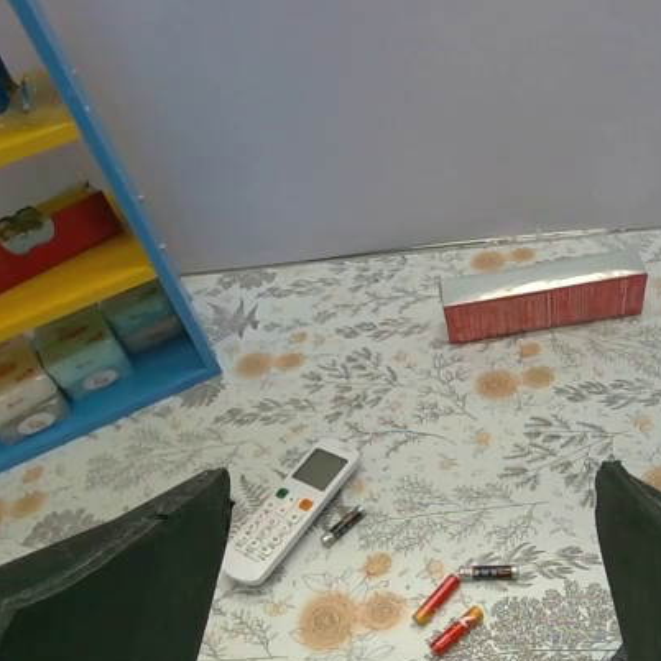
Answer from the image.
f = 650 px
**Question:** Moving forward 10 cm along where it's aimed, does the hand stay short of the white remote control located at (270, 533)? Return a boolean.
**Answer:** true

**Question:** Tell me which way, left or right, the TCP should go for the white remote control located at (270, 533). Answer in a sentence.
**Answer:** In the photo, the white remote control located at (270, 533) is found to the left of the gripper.

